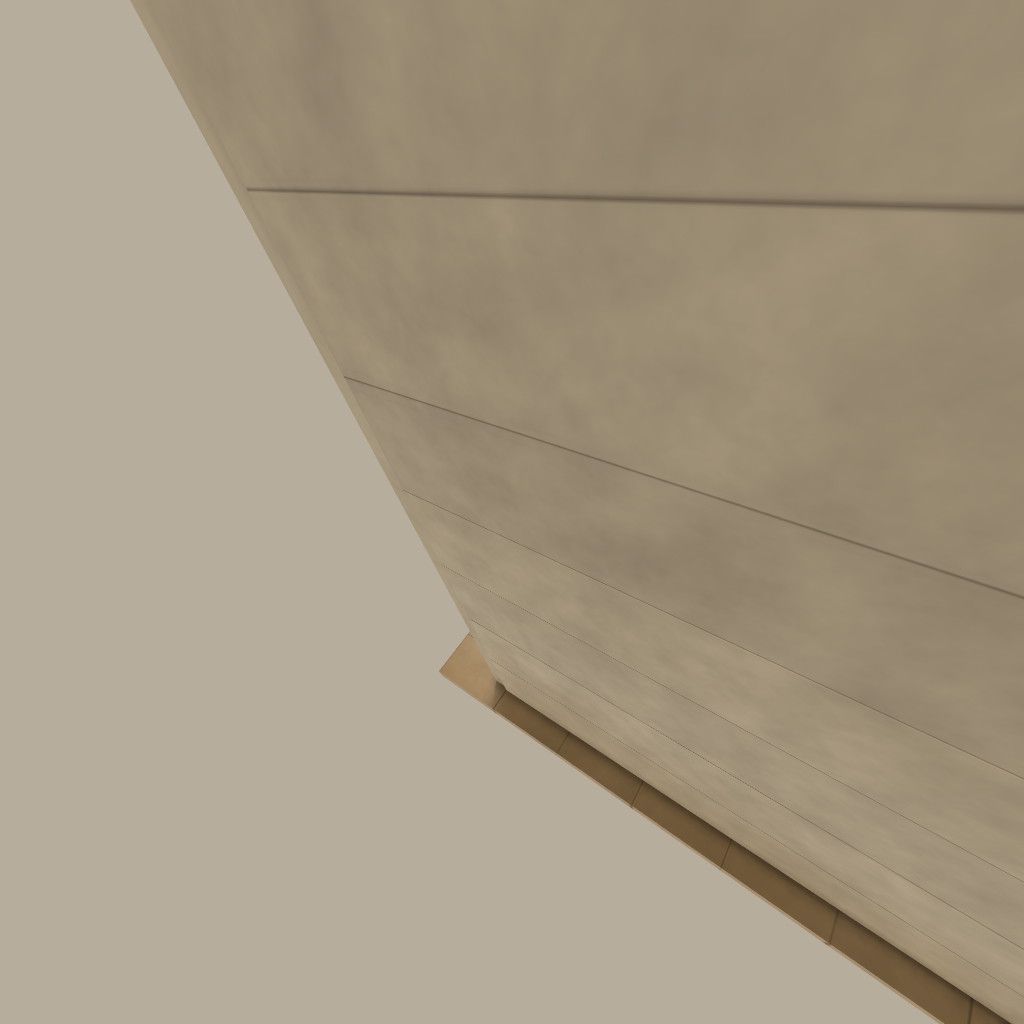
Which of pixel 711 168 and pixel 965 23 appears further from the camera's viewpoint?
pixel 711 168

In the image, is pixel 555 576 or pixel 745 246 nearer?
pixel 745 246

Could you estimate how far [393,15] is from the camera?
15.42 inches

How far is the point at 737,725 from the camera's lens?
3.082ft

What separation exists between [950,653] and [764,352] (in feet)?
1.274

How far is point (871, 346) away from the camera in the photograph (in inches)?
14.02

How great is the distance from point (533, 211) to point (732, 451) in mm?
296

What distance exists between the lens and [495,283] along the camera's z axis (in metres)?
0.524

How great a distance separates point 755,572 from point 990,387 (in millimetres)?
315

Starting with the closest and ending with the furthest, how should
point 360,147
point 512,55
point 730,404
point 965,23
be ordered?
point 965,23 → point 512,55 → point 730,404 → point 360,147

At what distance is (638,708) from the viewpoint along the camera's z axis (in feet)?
3.957

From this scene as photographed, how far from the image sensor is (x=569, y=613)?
1.042 meters

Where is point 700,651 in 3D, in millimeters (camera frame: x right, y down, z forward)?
(316, 234, 822)

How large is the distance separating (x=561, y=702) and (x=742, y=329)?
1.436 meters

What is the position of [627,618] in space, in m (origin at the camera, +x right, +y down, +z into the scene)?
(0.211, 0.194, 0.897)

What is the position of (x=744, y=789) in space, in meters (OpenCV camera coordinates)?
(0.551, 0.658, 1.165)

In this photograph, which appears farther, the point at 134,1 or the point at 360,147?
the point at 134,1

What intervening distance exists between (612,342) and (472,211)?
18.6 centimetres

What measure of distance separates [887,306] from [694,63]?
20.1 cm

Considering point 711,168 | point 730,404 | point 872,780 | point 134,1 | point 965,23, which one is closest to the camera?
point 965,23

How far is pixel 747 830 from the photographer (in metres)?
1.385

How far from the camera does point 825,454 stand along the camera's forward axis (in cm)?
43.7

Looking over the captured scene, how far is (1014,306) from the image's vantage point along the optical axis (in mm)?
296
